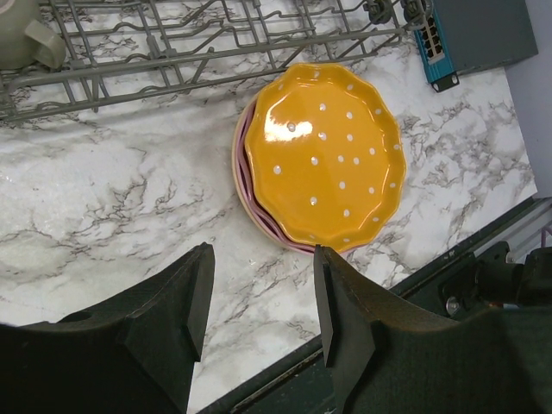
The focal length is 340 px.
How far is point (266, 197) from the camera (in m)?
0.322
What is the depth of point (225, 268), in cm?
34.6
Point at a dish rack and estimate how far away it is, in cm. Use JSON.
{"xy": [139, 49], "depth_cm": 32.3}
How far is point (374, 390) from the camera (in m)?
0.066
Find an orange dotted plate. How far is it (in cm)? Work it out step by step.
Pixel: (324, 151)
Edges: (307, 64), (344, 250)
Size in the image = √((344 - 307)² + (250 - 64)²) = 190 px
Real size ≈ 19.3 cm
Depth = focal length × real size / size in the image = 340 × 19.3 / 190 = 34.5 cm
